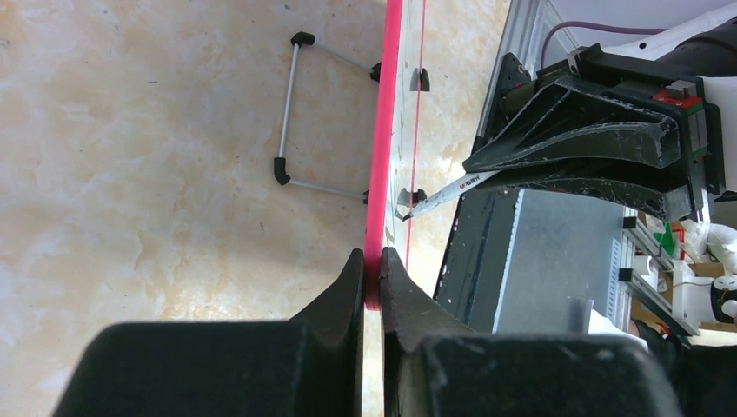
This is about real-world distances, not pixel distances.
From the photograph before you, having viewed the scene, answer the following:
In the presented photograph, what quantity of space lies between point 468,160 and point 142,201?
0.800 ft

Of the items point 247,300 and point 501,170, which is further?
point 247,300

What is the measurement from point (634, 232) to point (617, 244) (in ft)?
0.243

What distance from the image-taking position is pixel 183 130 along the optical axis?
30.5cm

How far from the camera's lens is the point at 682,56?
0.196 metres

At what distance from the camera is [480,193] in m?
0.534

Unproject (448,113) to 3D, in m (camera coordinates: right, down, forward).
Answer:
(0.100, -0.131, 0.515)

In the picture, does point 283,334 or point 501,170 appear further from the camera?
point 501,170

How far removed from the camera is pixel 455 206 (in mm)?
504

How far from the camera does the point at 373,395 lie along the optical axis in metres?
0.112

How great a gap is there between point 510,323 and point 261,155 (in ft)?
1.385

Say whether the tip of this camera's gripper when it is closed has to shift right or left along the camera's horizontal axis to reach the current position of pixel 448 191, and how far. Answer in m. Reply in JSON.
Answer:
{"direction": "right", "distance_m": 0.052}

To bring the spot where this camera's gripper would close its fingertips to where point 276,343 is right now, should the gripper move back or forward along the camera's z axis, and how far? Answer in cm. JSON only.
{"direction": "back", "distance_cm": 11.7}

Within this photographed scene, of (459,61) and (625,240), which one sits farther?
(625,240)

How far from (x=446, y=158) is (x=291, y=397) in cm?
49.0

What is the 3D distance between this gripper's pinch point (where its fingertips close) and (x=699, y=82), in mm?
158

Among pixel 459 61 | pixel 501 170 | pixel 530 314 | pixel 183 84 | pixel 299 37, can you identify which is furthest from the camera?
pixel 530 314

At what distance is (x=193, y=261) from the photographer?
0.300 m

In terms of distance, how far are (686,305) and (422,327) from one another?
3.814ft

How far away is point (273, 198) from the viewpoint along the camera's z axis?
34.6cm

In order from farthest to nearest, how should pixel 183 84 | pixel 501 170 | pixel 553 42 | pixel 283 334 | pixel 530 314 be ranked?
pixel 553 42, pixel 530 314, pixel 183 84, pixel 501 170, pixel 283 334

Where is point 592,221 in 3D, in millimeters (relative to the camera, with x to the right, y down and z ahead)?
(440, 27, 754)

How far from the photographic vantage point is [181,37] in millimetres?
311

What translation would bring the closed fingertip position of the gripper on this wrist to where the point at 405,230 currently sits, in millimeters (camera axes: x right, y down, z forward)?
(36, 7, 293)

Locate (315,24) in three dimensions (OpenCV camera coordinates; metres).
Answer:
(-0.063, -0.194, 0.394)

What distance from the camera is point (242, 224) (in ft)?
1.073

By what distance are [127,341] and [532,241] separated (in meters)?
0.636
